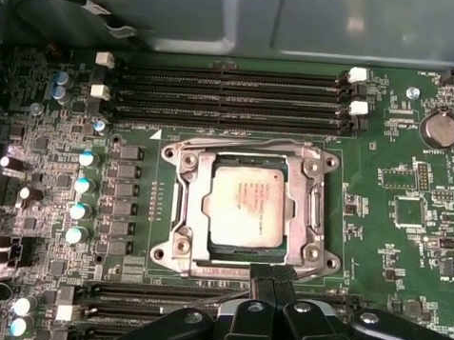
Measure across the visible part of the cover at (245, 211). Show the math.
Physical span ≈ 7.4 cm
Opposite edges: (244, 277), (248, 140)
Apparent span = sqrt((248 - 244)^2 + (277 - 140)^2) = 137 px
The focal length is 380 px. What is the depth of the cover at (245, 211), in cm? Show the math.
Depth = focal length * physical span / apparent span = 380 * 7.4 / 137 = 20.5 cm
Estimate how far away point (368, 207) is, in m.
0.214
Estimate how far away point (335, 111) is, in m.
0.224
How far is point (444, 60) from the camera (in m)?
0.230
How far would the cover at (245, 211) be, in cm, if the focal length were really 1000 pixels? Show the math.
Depth = focal length * physical span / apparent span = 1000 * 7.4 / 137 = 54.0 cm
